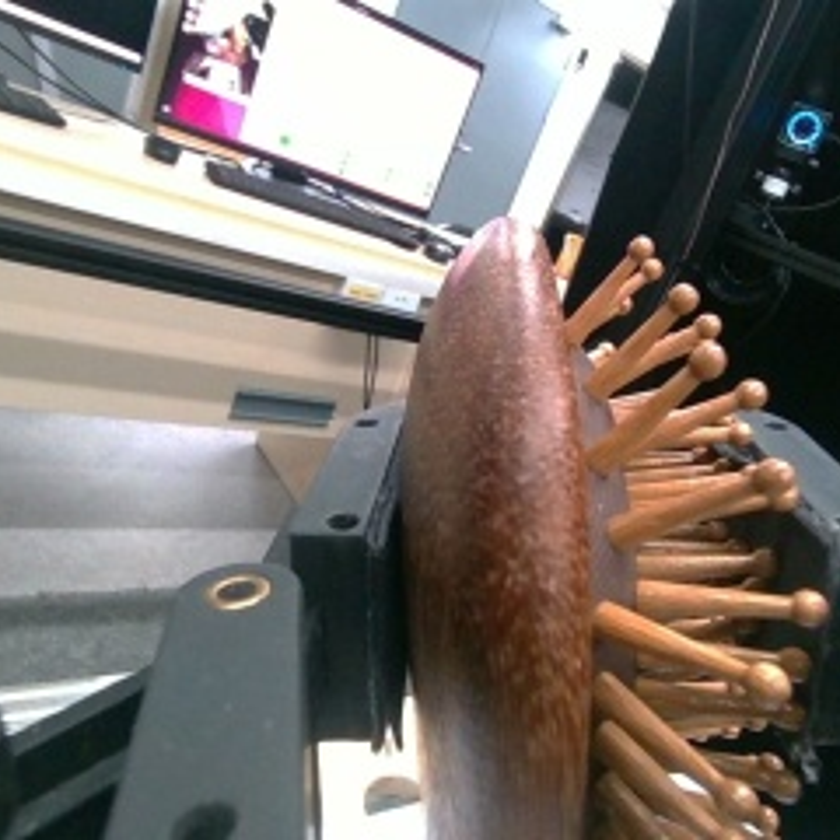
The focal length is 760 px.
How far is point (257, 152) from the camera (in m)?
1.548
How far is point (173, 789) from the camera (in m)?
0.052
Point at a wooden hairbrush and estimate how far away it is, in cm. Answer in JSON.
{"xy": [586, 582], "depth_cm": 7.3}
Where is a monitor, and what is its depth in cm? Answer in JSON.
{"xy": [302, 85], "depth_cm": 152.4}
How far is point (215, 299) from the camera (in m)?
0.975
